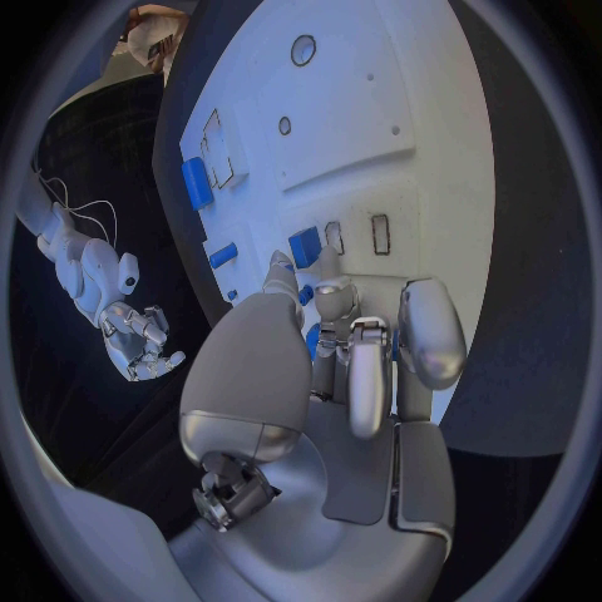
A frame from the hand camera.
**Question:** How distant is the spot at (305, 245) from pixel (230, 129)? A rough figure will do. Use a full sentence.
**Answer:** The distance of pixel (230, 129) from the spot at (305, 245) is about 13 centimetres.

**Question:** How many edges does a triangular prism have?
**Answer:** Nine edges

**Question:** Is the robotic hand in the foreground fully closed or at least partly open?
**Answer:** At least partly open

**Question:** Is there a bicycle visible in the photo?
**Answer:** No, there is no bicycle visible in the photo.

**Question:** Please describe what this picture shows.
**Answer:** A wide-angle view shows a grey robotic hand in the foreground reaching over a white surface with cut-out openings and several blue pieces, with another robotic arm to the left against a dark background.

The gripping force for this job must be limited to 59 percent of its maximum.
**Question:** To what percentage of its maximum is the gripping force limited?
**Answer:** 59 percent

